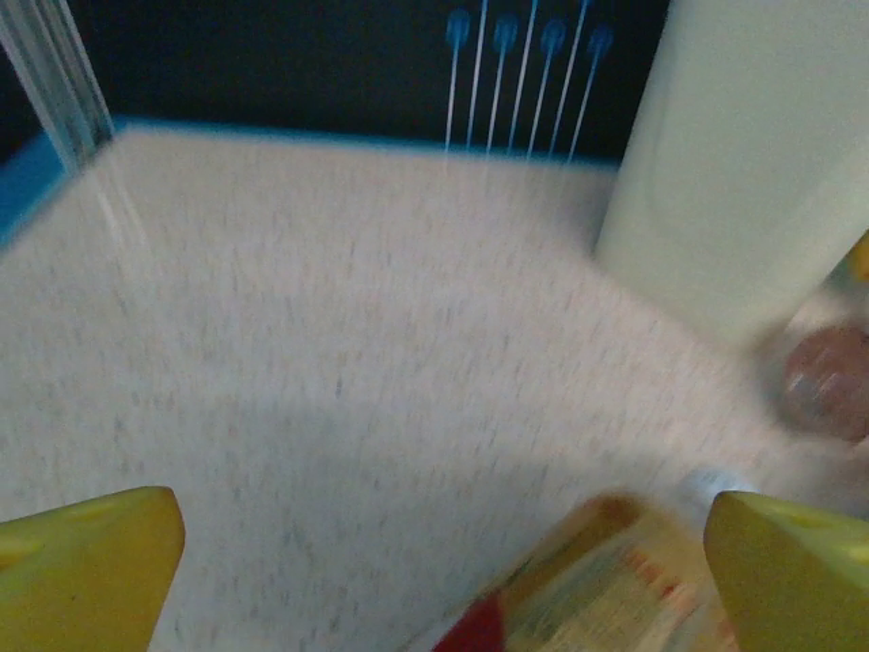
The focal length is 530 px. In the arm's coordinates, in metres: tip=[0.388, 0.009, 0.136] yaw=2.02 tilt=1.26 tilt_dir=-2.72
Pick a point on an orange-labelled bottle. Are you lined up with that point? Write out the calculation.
Orange-labelled bottle: pixel (598, 584)
Spot straight below the gripper: (418, 638)
Error right in the image ≈ 0.049 m
Error up in the image ≈ 0.013 m
Image right, in the arm's axes = (cos(yaw), sin(yaw)) = (cos(2.02), sin(2.02)) = (-0.434, 0.901)
Image up, in the arm's axes = (-sin(yaw), cos(yaw)) = (-0.901, -0.434)
Move = error right × image right + error up × image up = 0.049 × (-0.434, 0.901) + 0.013 × (-0.901, -0.434) = (-0.033, 0.039) m
Target = tip + move = (0.388, 0.009) + (-0.033, 0.039) = (0.355, 0.048) m
Distance to move = √((-0.033)² + 0.039²) = 0.051 m
Lined up (within 0.02 m)? 0.051 ≥ 0.02, so no
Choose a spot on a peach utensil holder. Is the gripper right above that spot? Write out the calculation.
Peach utensil holder: pixel (733, 150)
Spot straight below the gripper: (418, 638)
Error right in the image ≈ 0.136 m
Error up in the image ≈ 0.191 m
Image right, in the arm's axes = (cos(yaw), sin(yaw)) = (cos(2.02), sin(2.02)) = (-0.434, 0.901)
Image up, in the arm's axes = (-sin(yaw), cos(yaw)) = (-0.901, -0.434)
Move = error right × image right + error up × image up = 0.136 × (-0.434, 0.901) + 0.191 × (-0.901, -0.434) = (-0.231, 0.040) m
Target = tip + move = (0.388, 0.009) + (-0.231, 0.040) = (0.157, 0.049) m
Distance to move = √((-0.231)² + 0.040²) = 0.234 m
Lined up (within 0.02 m)? 0.234 ≥ 0.02, so no
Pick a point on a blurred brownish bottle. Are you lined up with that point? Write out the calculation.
Blurred brownish bottle: pixel (828, 387)
Spot straight below the gripper: (418, 638)
Error right in the image ≈ 0.188 m
Error up in the image ≈ 0.114 m
Image right, in the arm's axes = (cos(yaw), sin(yaw)) = (cos(2.02), sin(2.02)) = (-0.434, 0.901)
Image up, in the arm's axes = (-sin(yaw), cos(yaw)) = (-0.901, -0.434)
Move = error right × image right + error up × image up = 0.188 × (-0.434, 0.901) + 0.114 × (-0.901, -0.434) = (-0.184, 0.120) m
Target = tip + move = (0.388, 0.009) + (-0.184, 0.120) = (0.204, 0.129) m
Distance to move = √((-0.184)² + 0.120²) = 0.220 m
Lined up (within 0.02 m)? 0.220 ≥ 0.02, so no
